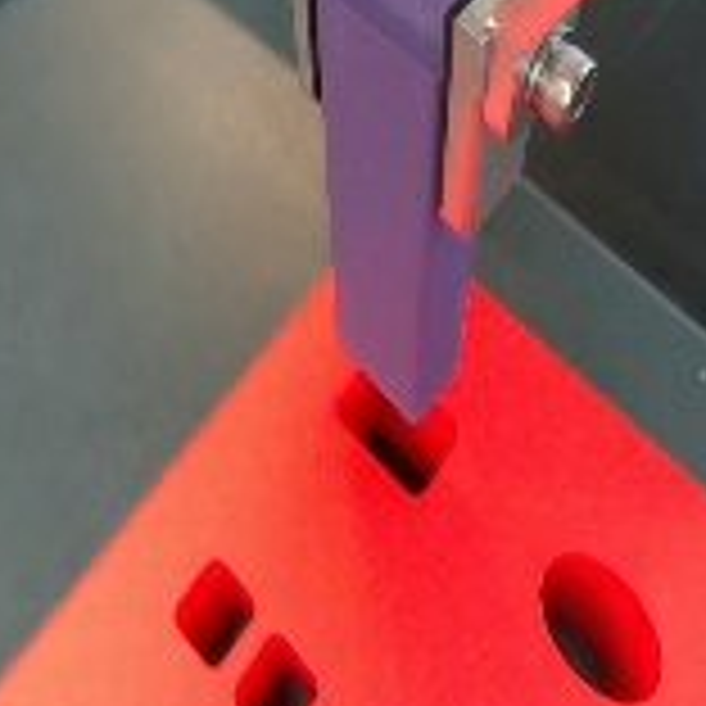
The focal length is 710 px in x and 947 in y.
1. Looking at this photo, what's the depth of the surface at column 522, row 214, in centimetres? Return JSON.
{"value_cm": 32.0}
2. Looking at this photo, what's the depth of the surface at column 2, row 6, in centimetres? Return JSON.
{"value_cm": 37.0}
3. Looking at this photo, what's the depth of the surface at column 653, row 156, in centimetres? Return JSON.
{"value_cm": 28.0}
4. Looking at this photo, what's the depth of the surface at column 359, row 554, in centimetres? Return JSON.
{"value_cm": 21.5}
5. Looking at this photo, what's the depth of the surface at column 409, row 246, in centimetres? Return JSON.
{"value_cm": 15.5}
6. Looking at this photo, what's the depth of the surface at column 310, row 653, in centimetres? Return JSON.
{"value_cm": 20.5}
